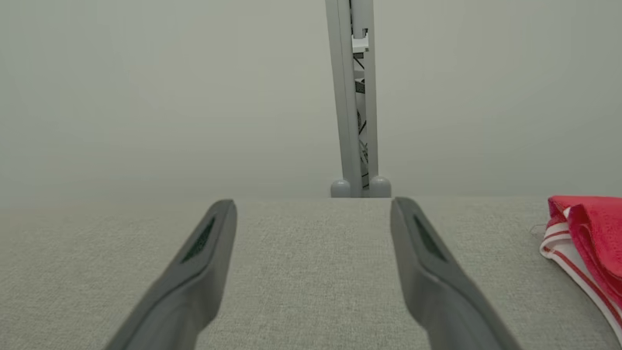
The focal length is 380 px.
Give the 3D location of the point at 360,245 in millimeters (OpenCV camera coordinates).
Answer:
(43, 62, 338)

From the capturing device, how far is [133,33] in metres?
0.657

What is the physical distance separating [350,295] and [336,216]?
0.123 meters

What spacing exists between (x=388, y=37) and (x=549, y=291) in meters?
0.456

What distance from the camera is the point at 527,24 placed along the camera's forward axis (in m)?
0.559

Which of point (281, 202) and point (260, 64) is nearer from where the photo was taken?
point (281, 202)

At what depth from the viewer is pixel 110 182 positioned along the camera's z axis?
0.820m

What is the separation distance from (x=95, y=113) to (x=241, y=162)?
305mm

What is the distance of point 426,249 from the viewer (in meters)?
0.087

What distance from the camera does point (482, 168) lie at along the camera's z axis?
676 millimetres

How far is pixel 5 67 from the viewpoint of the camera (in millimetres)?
728

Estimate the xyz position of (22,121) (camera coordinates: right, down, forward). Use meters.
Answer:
(-0.602, -0.112, 0.780)

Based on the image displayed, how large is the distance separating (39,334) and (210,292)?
0.287 meters

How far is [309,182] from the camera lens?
0.745 m

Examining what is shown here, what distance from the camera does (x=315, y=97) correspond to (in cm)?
66.3

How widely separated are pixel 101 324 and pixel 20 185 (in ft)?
2.566

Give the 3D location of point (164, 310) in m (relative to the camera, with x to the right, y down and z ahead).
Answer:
(-0.027, 0.025, 0.070)

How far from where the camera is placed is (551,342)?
0.231m

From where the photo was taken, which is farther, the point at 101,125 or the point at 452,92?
the point at 101,125

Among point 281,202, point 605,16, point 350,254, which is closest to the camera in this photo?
point 350,254

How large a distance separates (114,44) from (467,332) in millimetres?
758

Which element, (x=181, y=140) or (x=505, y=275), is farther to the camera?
(x=181, y=140)

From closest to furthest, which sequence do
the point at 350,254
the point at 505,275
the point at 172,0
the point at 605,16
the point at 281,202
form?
the point at 505,275
the point at 350,254
the point at 281,202
the point at 605,16
the point at 172,0
